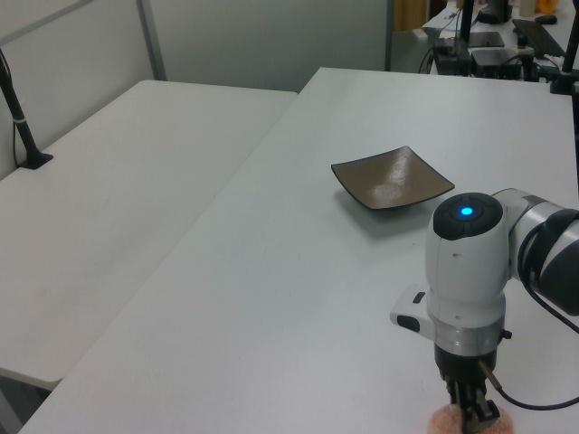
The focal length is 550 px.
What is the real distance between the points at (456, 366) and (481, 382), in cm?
4.1
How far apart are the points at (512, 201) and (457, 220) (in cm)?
8.3
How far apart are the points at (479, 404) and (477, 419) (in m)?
0.018
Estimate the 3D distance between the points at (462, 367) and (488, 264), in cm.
16.3
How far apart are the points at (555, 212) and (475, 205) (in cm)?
9.4
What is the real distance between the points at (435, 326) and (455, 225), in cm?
14.2
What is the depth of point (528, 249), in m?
0.585
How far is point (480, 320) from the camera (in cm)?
60.2
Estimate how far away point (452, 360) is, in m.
0.657
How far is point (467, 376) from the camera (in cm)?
66.4
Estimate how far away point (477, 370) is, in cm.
65.7
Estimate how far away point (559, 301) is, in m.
0.569
